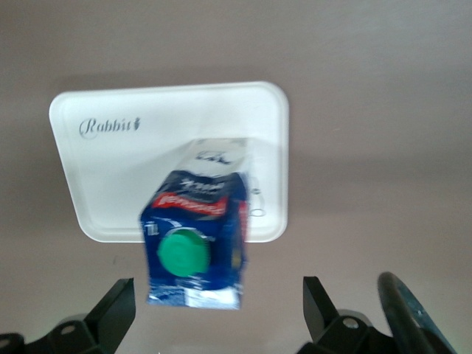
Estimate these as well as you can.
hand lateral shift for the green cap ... 3 centimeters to the left
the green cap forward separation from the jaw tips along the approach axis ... 4 centimeters
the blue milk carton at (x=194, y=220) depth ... 20 centimeters
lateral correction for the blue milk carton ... left
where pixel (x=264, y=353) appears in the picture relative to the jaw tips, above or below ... below
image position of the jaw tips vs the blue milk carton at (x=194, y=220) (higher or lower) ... lower
